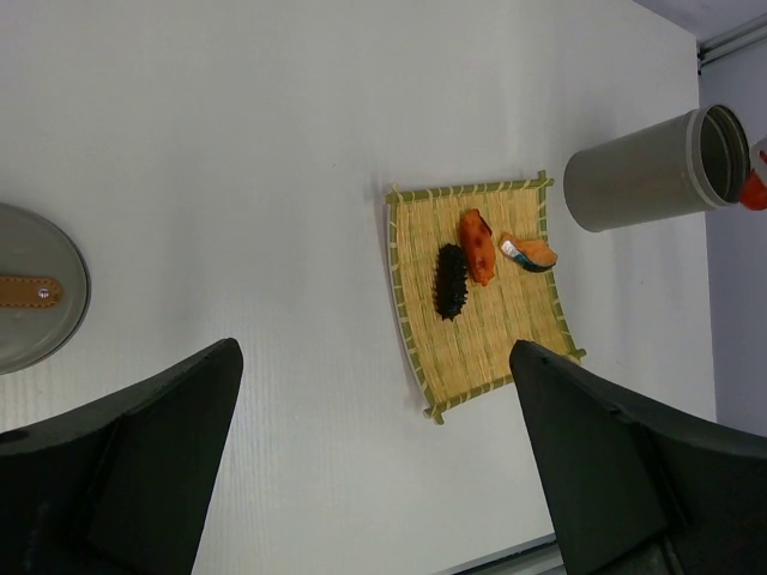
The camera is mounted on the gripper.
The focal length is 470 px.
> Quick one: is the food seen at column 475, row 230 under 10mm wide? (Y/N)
N.
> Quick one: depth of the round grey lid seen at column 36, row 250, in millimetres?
292mm.
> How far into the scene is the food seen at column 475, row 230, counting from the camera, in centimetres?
46.2cm.
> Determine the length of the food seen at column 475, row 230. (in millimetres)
77mm.
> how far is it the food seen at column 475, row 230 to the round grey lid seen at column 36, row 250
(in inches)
14.0in.
